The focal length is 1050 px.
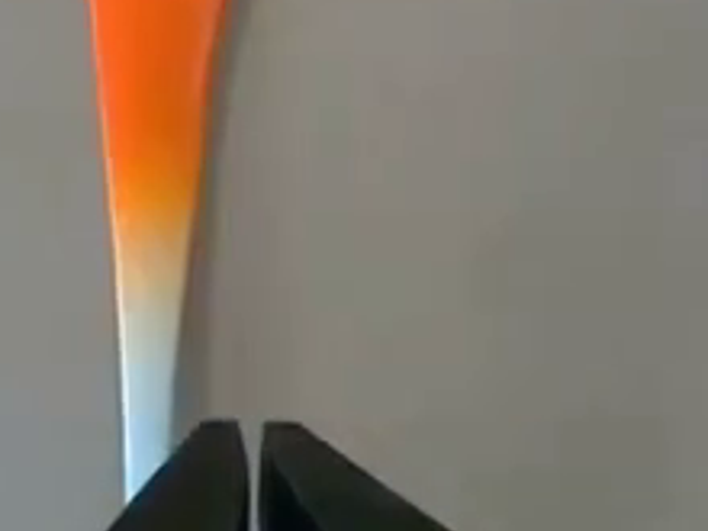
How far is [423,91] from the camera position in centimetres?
15.0

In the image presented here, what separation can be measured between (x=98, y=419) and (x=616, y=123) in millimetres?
85

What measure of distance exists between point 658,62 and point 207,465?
9.5cm

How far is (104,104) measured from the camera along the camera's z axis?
0.140 m

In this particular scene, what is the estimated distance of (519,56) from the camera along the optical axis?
15.1 centimetres

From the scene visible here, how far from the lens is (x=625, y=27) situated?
15.3 centimetres

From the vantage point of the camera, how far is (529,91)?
0.152 meters

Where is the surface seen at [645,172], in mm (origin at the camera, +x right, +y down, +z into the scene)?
(40, -13, 157)

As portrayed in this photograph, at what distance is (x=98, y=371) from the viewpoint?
0.148 metres

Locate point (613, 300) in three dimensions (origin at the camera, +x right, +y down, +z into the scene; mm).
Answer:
(36, 5, 160)

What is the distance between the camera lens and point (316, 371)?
0.505ft

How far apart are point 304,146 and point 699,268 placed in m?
0.060

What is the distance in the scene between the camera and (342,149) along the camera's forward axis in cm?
14.9

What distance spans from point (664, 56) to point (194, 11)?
65 mm

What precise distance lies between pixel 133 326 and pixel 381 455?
4.2 cm

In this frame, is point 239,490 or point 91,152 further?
point 91,152

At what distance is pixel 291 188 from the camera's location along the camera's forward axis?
0.149 m

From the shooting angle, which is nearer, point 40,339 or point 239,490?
point 239,490

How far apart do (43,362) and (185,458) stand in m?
0.062

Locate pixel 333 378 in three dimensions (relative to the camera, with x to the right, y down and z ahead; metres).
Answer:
(-0.004, 0.016, 0.154)

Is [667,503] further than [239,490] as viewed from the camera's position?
Yes
